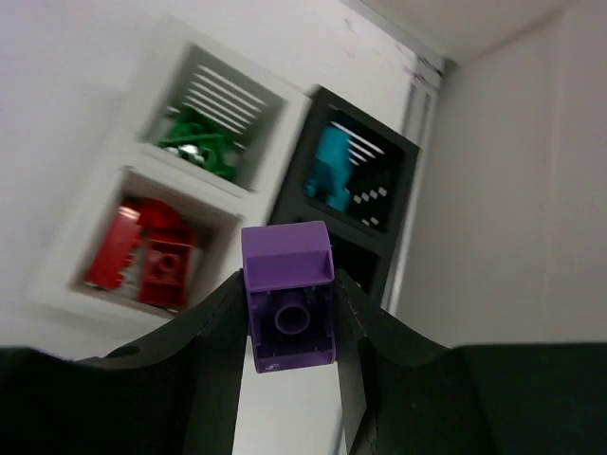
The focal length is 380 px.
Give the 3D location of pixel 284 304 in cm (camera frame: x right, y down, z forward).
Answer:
(-0.8, 2.6, 13.2)

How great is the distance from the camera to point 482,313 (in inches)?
15.72

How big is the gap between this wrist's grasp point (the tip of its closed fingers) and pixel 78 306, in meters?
0.13

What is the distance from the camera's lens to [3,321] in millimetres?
283

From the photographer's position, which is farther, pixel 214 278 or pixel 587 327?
pixel 587 327

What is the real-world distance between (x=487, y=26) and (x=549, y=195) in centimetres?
26.2

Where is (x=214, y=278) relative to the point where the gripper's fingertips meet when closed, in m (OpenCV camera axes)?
(-0.053, 0.012, 0.092)

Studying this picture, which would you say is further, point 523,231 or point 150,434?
point 523,231

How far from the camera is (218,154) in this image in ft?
0.99

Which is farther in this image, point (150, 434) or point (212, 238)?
point (212, 238)

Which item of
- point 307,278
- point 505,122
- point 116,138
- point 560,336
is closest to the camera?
point 307,278

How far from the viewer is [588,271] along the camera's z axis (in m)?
0.33

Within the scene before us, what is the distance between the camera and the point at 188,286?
0.995 ft

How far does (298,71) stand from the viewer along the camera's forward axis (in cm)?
42.4

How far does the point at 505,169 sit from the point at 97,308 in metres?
0.43

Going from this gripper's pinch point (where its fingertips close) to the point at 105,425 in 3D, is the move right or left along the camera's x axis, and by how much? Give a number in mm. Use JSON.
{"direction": "left", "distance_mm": 20}

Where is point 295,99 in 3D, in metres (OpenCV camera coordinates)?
(-0.007, -0.094, 0.268)

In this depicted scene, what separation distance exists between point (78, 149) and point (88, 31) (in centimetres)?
10.8

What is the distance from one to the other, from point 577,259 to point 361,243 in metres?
0.21

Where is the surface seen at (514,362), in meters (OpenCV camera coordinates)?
(0.018, 0.012, 0.033)

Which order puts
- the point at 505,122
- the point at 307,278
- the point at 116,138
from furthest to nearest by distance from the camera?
the point at 505,122, the point at 116,138, the point at 307,278

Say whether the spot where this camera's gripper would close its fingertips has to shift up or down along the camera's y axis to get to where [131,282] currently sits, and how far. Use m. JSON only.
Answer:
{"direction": "down", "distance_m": 0.022}

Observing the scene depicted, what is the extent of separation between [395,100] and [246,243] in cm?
41.4

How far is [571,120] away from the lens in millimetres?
386

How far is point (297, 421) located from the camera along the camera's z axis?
38.3 centimetres

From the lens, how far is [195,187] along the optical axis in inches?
9.04

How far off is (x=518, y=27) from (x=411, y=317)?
40.1cm
